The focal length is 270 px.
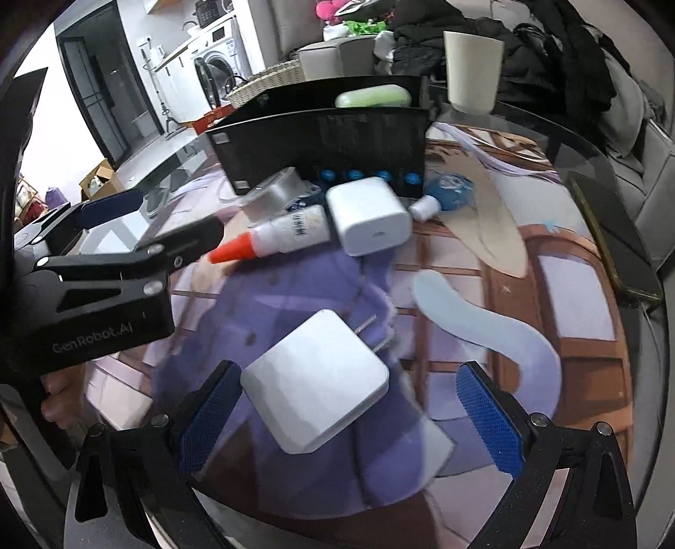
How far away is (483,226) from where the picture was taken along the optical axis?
165mm

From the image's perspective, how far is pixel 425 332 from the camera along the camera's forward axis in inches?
5.08

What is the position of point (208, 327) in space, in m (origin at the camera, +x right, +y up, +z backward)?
(-0.083, -0.032, -0.153)

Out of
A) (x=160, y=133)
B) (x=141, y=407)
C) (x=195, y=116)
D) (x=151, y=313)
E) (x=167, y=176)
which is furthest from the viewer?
(x=160, y=133)

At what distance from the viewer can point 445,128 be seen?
266 mm

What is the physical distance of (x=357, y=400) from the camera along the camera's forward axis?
0.094m

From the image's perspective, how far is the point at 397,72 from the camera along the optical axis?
63.5 cm

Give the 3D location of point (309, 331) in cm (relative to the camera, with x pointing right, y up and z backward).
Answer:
(-1.2, -2.5, -11.5)

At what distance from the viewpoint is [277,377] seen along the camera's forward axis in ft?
0.342

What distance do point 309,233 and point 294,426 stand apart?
0.113 m

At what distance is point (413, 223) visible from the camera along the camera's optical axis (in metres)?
0.176

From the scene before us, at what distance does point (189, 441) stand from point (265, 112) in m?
0.300

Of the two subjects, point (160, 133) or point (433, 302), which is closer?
point (433, 302)

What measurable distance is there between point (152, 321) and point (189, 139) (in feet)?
8.312

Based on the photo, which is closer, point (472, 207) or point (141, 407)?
point (141, 407)

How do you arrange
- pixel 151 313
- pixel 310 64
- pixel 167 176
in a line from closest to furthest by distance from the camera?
1. pixel 151 313
2. pixel 167 176
3. pixel 310 64

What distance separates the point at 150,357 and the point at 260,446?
10.5 centimetres

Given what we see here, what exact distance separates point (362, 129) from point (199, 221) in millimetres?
116

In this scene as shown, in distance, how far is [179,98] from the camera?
183.2cm

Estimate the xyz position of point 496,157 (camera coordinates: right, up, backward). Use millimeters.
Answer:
(160, 123, -218)

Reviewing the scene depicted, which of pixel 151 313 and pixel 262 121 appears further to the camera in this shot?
pixel 262 121

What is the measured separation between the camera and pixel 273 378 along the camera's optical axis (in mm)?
104

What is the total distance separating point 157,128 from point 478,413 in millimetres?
3537
